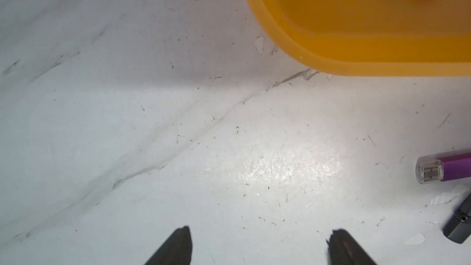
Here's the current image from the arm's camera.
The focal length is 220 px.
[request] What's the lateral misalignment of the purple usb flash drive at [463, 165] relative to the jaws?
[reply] I'd say 15.4 cm to the right.
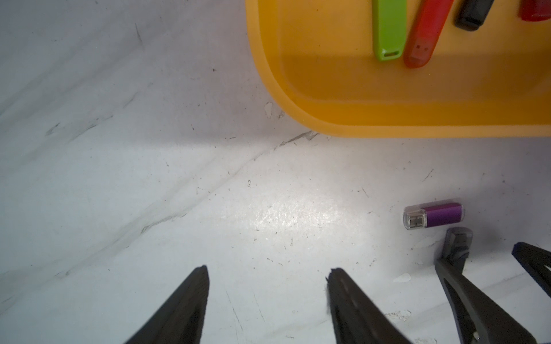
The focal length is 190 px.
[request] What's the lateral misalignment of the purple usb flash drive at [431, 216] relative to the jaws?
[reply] I'd say 14.2 cm to the right.
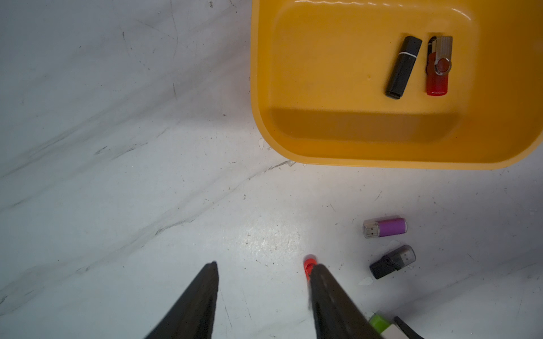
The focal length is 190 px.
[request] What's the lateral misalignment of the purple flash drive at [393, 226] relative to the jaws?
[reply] I'd say 14.6 cm to the right.
